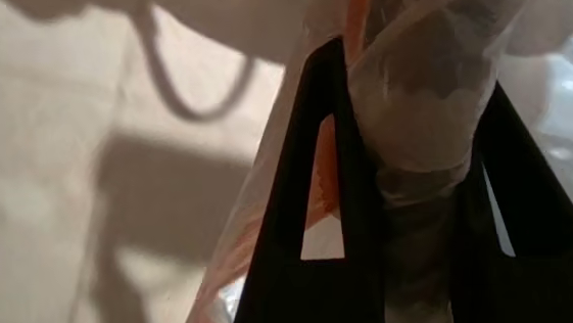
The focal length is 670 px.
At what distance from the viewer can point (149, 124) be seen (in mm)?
430

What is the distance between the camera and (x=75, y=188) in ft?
1.476

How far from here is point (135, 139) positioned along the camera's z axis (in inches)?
17.12

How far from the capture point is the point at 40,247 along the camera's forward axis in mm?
473

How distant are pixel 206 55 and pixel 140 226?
0.442 feet

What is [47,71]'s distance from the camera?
406mm

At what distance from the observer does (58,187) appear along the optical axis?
449 mm

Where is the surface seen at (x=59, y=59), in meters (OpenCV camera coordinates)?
(-0.135, -0.062, 0.403)

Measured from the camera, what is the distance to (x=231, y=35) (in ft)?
1.318

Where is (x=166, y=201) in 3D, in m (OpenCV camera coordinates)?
(-0.080, 0.026, 0.463)

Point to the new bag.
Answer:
[425, 49]

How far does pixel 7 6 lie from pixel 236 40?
131 mm

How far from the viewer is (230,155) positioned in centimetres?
45.0

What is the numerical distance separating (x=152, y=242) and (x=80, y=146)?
3.46 inches
